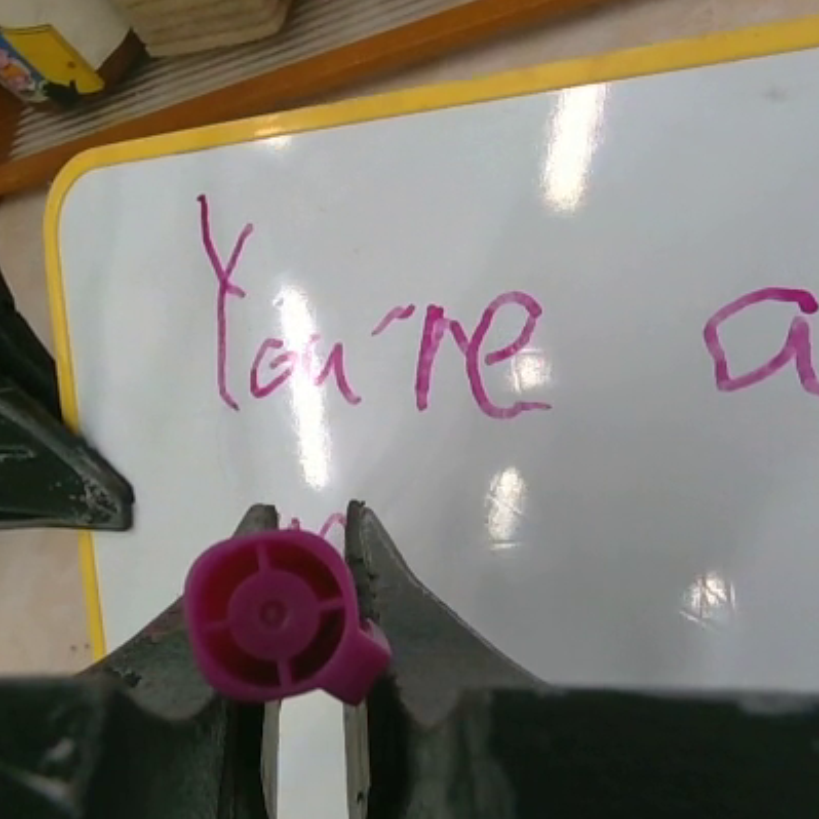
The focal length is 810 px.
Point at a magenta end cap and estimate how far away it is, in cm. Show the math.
Location: (274, 625)
Edge pixels: (185, 612), (359, 619)
Size in the image = √((359 − 185)² + (619 − 612)²) = 174 px
Physical size ≈ 1.7 cm
Distance from the camera = focal length × physical size ÷ size in the image = 810 × 1.7 ÷ 174 = 7.9 cm
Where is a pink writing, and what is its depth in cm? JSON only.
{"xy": [795, 347], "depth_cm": 15.6}
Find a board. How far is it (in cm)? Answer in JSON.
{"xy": [631, 325], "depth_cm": 17.0}
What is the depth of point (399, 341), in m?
0.197
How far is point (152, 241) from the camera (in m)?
0.229
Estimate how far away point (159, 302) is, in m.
0.232
